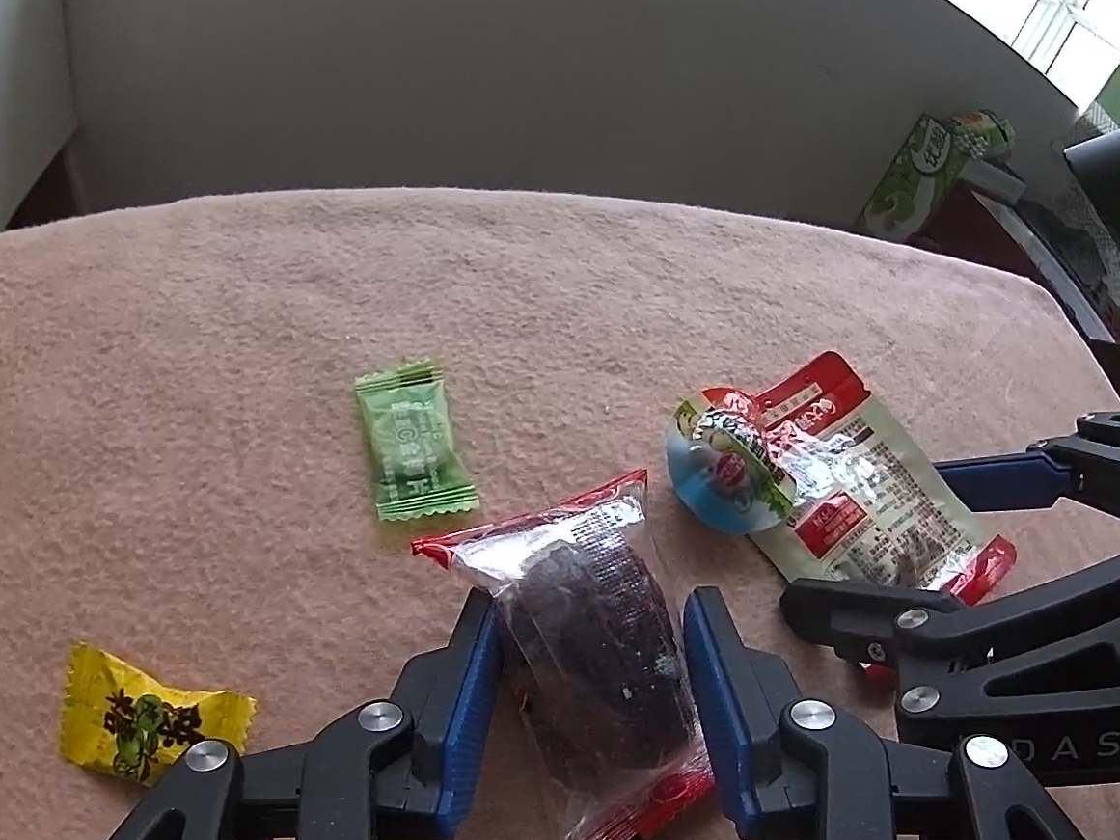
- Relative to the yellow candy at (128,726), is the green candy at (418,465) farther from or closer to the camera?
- Farther
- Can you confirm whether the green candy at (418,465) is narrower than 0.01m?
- No
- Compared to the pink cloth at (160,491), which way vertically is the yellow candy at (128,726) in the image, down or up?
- Down
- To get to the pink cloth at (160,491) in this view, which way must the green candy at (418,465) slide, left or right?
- Left
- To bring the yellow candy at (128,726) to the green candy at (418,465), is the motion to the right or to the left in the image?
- Right
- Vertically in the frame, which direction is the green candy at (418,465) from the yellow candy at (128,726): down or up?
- Up
